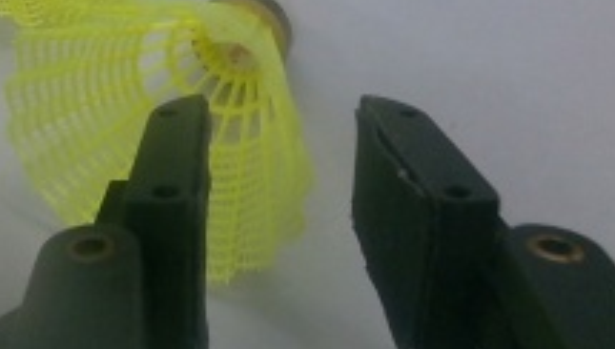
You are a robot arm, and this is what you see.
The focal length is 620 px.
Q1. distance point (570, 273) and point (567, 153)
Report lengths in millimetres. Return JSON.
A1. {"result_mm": 111}

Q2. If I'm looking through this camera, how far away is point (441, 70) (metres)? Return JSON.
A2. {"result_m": 0.186}

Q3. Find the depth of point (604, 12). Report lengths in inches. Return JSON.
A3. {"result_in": 8.2}

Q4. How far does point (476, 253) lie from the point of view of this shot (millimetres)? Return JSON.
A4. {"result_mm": 76}

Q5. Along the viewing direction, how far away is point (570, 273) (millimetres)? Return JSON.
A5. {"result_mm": 70}

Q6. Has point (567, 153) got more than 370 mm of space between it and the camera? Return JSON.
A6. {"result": false}

